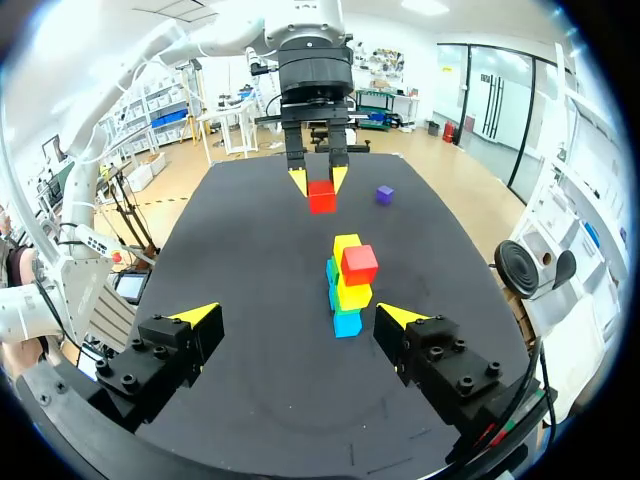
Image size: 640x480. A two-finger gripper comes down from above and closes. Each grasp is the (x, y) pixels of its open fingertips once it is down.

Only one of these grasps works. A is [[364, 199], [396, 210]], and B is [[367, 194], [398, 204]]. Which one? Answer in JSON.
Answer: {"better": "B", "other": "misses"}

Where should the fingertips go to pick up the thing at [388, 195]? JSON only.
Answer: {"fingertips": [[372, 194], [395, 200]]}

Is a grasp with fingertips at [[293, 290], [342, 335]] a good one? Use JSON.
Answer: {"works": false, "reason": "misses"}

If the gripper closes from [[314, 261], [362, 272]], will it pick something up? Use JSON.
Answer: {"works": false, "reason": "finger_hits_object"}

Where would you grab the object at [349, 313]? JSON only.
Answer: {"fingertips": [[332, 286], [381, 283]]}

